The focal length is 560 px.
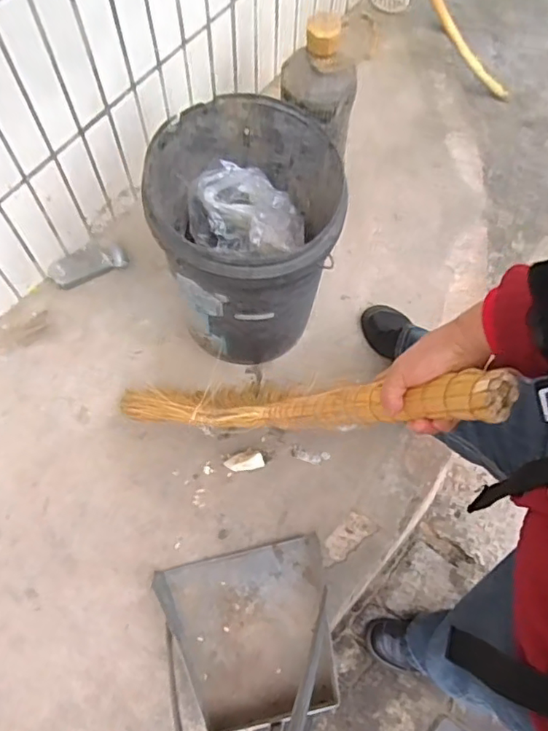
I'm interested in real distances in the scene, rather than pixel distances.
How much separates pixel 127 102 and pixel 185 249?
0.481m

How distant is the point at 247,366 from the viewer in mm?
1219

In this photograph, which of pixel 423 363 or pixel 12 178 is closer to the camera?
pixel 423 363

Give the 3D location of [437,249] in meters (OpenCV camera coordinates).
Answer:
(0.382, -0.251, 1.385)

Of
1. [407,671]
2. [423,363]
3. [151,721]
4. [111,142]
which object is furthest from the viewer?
[111,142]

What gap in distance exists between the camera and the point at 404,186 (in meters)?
1.443

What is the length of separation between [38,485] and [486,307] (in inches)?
36.24

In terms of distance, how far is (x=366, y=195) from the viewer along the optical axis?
4.688 ft

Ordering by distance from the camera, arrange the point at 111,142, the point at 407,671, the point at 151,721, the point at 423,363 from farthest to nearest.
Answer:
1. the point at 111,142
2. the point at 407,671
3. the point at 151,721
4. the point at 423,363

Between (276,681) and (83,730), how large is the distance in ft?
1.143

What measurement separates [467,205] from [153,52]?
2.461ft

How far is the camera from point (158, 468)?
1106 mm

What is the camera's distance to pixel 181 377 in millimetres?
1223

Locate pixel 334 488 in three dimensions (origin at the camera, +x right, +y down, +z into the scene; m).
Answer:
(0.120, 0.253, 1.094)

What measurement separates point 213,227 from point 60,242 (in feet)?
1.293

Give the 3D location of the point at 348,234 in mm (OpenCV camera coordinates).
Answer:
(174, -284, 1390)

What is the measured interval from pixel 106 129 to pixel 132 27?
0.568 feet

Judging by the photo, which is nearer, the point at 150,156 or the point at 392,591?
the point at 150,156

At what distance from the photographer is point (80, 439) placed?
112.6cm

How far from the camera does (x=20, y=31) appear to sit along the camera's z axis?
95.0 cm

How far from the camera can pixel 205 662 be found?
93.2 centimetres

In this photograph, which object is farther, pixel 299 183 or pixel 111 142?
pixel 111 142

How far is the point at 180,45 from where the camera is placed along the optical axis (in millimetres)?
1230
